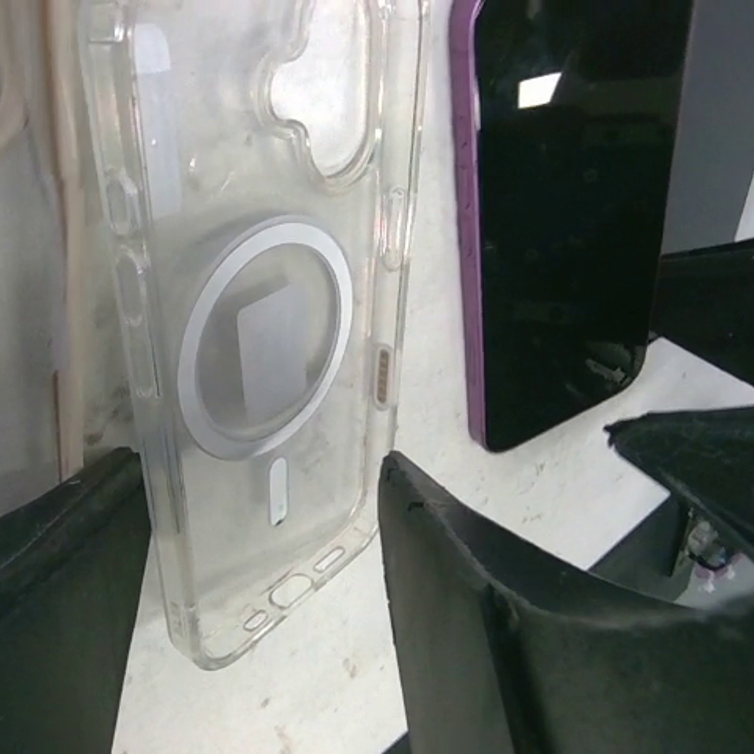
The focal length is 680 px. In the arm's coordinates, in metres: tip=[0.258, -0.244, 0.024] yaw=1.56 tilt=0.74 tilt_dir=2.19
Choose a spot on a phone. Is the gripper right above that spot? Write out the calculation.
Phone: at (564, 63)
Spot straight below the gripper: (226, 437)
Gap right in the image ≈ 0.104 m
Gap up in the image ≈ 0.077 m
Image right, in the arm's axes = (cos(yaw), sin(yaw)) = (cos(1.56), sin(1.56)) = (0.011, 1.000)
Image up, in the arm's axes = (-sin(yaw), cos(yaw)) = (-1.000, 0.011)
Move = gap right × image right + gap up × image up = 0.104 × (0.011, 1.000) + 0.077 × (-1.000, 0.011) = (-0.076, 0.105) m
New position = tip + move = (0.258, -0.244) + (-0.076, 0.105) = (0.182, -0.139) m
Length of the move = √((-0.076)² + 0.105²) = 0.130 m
Lined up (within 0.02 m)? 0.130 ≥ 0.02, so no
